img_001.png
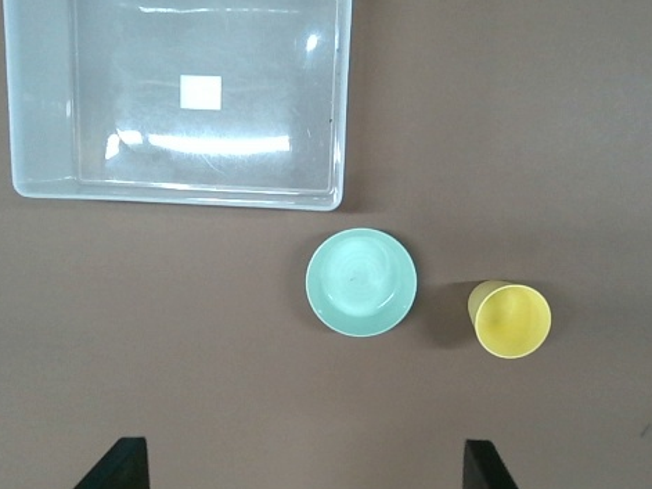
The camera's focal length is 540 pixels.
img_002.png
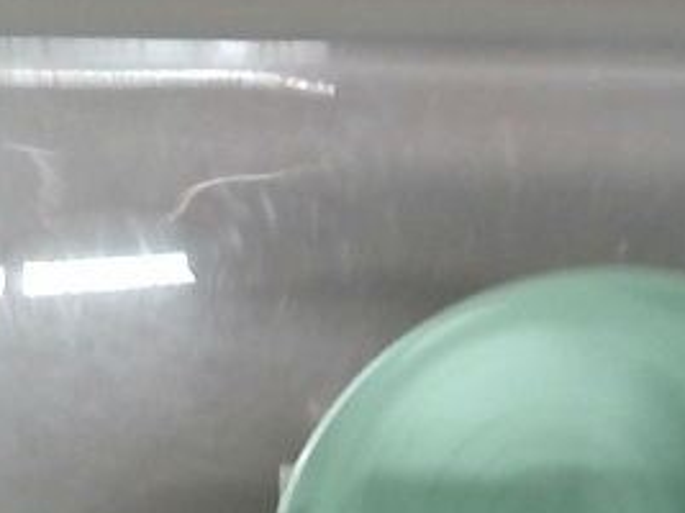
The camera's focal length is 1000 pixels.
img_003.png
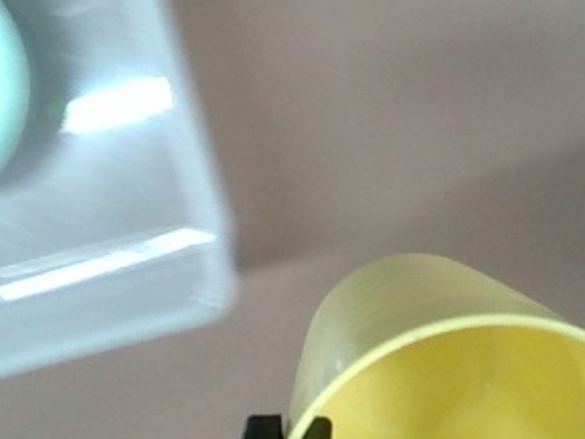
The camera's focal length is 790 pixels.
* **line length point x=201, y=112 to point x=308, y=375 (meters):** 0.229
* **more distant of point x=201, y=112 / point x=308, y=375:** point x=201, y=112
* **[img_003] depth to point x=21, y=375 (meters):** 0.403
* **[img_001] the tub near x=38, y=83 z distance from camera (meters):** 0.565
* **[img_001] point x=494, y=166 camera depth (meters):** 0.602
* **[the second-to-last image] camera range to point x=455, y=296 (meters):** 0.224
